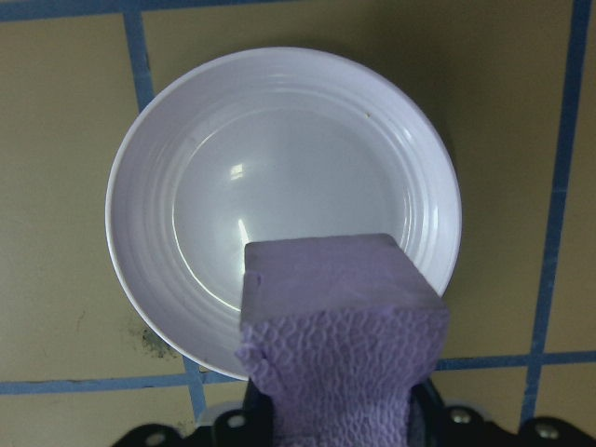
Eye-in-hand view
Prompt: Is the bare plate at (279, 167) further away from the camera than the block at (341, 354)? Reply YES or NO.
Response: YES

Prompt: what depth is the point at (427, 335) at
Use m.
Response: 0.121 m

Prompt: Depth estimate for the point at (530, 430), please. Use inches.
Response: 4.1 in

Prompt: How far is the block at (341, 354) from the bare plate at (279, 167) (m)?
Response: 0.150 m

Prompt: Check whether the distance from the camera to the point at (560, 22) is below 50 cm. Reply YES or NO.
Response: YES

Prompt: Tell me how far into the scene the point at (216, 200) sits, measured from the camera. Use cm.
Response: 25.8 cm

